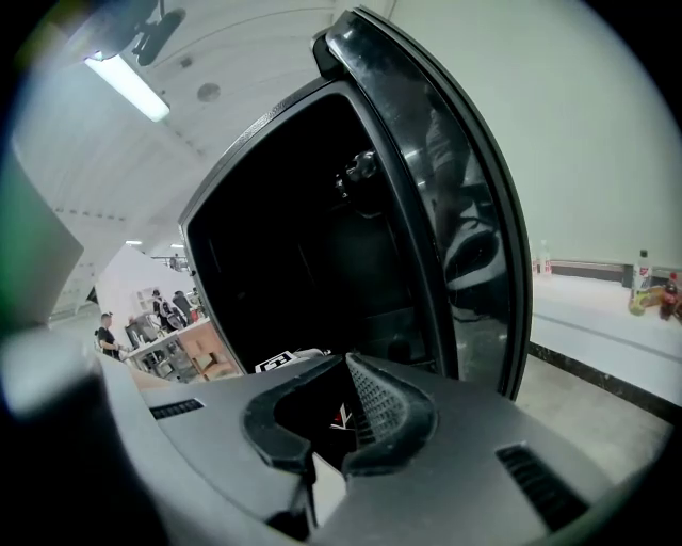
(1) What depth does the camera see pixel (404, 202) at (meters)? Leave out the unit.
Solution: 0.114
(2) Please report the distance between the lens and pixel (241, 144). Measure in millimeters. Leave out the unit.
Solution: 154
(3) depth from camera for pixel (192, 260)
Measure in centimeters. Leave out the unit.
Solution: 24.3
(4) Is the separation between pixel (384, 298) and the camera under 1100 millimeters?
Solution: yep
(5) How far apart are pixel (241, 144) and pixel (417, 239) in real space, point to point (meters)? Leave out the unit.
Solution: 0.236
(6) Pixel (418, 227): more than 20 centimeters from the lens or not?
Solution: nope
